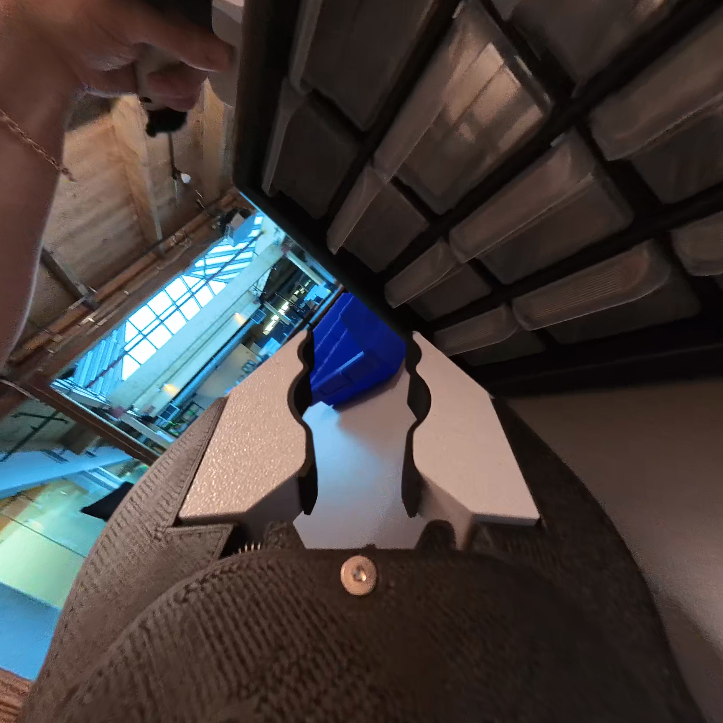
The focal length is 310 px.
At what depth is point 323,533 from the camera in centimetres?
26.8

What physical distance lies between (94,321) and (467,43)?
553.8 cm

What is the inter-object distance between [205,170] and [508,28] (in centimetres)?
577.9

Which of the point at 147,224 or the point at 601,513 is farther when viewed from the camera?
the point at 147,224

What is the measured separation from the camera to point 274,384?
0.097m

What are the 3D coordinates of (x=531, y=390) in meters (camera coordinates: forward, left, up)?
(0.185, -0.101, -0.017)

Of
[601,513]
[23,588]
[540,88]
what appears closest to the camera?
[601,513]

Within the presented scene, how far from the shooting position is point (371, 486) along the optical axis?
258mm

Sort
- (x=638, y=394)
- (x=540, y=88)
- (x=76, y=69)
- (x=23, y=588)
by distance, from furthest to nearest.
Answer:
1. (x=23, y=588)
2. (x=76, y=69)
3. (x=638, y=394)
4. (x=540, y=88)

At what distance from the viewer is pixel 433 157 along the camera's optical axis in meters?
0.121

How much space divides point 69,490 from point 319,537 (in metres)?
6.768

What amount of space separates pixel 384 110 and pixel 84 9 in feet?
0.653

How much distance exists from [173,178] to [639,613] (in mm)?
5437

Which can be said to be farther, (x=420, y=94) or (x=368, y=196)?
(x=368, y=196)

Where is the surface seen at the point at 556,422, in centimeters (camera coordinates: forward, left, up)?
(16.1, -10.1, -3.2)

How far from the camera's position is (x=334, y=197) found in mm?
164

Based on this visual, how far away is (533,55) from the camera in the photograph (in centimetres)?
8.7

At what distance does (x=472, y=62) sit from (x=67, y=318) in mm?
5552

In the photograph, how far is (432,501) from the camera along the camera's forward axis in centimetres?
6.9

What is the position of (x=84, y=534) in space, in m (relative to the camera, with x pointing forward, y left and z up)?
(4.461, 4.026, -2.512)

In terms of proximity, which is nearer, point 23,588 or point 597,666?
point 597,666

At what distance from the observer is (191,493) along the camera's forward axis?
66mm

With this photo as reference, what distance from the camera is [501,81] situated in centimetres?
9.4
